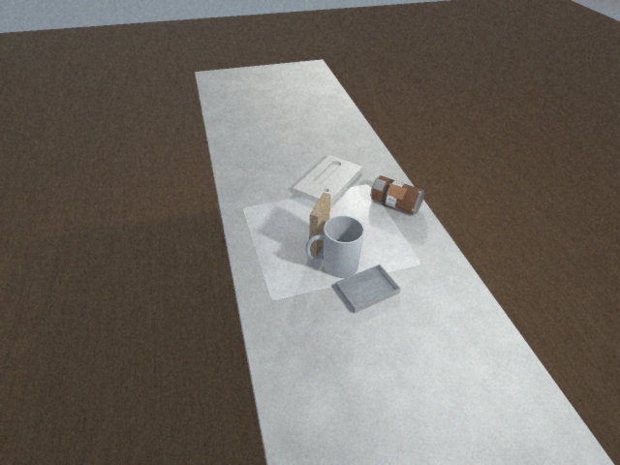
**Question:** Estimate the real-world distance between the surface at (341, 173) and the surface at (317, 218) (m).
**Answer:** 0.324

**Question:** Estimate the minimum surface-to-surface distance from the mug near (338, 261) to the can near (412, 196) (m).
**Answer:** 0.184

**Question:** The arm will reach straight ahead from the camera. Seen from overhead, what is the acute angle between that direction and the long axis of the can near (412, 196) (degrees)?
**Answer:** 60

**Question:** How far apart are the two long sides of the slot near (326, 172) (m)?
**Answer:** 0.029

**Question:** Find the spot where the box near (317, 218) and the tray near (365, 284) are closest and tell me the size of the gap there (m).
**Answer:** 0.091

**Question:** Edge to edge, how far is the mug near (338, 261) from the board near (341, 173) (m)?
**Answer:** 0.157

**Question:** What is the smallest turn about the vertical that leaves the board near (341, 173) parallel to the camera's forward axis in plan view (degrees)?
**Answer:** 32

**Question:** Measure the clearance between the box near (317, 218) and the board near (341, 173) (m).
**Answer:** 0.097

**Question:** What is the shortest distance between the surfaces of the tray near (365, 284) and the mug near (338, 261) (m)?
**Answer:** 0.009

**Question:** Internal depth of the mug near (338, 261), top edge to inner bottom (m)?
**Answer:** 0.107

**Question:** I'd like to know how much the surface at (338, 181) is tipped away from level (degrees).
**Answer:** 1

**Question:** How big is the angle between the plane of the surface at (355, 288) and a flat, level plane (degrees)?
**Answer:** 0

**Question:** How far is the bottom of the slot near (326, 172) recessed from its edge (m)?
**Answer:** 0.007

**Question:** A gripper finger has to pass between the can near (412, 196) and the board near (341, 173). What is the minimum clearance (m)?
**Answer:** 0.077

